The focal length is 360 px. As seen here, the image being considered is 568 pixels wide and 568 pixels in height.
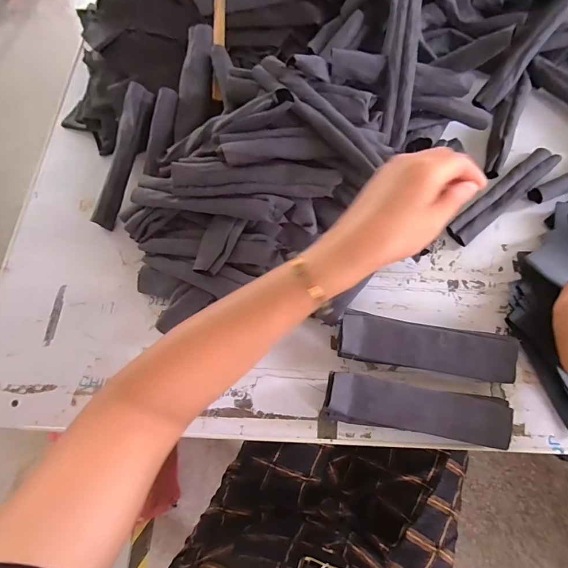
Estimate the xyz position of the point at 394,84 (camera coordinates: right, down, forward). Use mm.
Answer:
(131, -230, 435)

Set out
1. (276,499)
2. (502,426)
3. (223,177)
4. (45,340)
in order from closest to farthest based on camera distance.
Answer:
(502,426)
(223,177)
(45,340)
(276,499)

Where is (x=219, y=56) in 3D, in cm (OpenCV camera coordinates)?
(-7.6, -28.1, 49.7)

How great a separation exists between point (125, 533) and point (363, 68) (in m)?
0.511

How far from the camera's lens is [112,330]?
470 millimetres

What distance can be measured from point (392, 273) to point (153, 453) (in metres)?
0.327

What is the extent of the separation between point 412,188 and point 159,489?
1.094 m

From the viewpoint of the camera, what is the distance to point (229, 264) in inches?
16.61

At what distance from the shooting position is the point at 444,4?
1.791ft

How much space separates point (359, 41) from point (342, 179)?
266 millimetres

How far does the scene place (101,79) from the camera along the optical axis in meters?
0.560

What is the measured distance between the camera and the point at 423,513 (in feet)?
1.421

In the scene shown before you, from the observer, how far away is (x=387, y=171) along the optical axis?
0.918 feet

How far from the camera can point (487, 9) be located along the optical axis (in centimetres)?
53.8

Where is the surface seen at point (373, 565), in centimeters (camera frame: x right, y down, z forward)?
(11.0, 34.7, 40.2)

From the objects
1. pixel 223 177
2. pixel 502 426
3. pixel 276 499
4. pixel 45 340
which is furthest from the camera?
pixel 276 499

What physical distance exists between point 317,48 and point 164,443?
527mm

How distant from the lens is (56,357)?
468 mm

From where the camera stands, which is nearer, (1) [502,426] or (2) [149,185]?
(1) [502,426]

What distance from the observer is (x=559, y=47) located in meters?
0.512

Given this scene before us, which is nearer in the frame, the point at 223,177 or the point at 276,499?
the point at 223,177

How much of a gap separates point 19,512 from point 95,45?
56.7cm

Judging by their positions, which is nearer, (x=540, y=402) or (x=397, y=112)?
(x=540, y=402)
